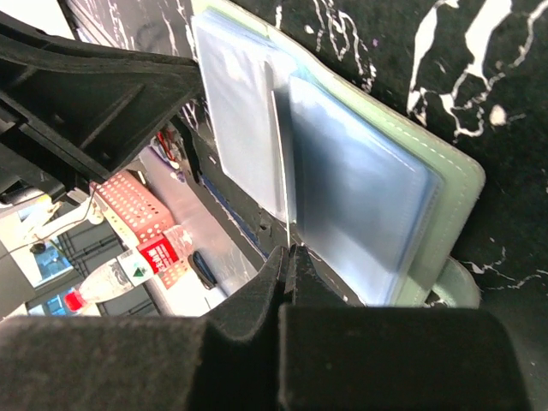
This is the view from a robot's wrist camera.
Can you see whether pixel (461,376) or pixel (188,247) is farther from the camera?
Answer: Looks like pixel (188,247).
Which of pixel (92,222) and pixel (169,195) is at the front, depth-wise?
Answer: It's pixel (169,195).
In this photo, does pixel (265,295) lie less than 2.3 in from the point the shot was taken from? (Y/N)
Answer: N
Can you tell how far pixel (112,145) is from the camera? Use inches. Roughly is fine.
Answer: Its depth is about 9 in.
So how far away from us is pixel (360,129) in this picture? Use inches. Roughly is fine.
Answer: Around 5 in.
